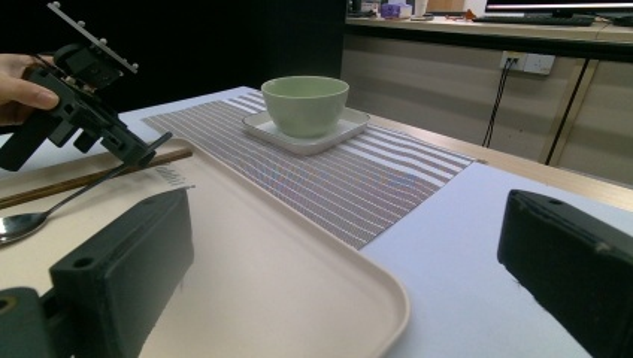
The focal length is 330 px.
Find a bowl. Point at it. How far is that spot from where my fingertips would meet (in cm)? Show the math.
Where the fingertips would meet: pixel (341, 197), depth ~ 11.2 cm
Bowl: pixel (303, 99), depth ~ 39.3 cm
Ahead = object depth - fingertip depth = 39.3 - 11.2 = 28.1 cm
Right of the fingertips ~ -2.4 cm
Down from the fingertips ~ -10.2 cm
Straight-line distance = sqrt(ahead**2 + right**2 + down**2) = sqrt(28.1**2 + (-2.4)**2 + (-10.2)**2) = 30.0 cm
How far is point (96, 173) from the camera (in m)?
0.357
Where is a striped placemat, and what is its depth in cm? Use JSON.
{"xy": [354, 187], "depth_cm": 34.3}
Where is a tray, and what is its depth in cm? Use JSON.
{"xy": [284, 294], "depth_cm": 21.8}
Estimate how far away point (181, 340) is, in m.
0.190
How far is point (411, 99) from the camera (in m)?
1.615
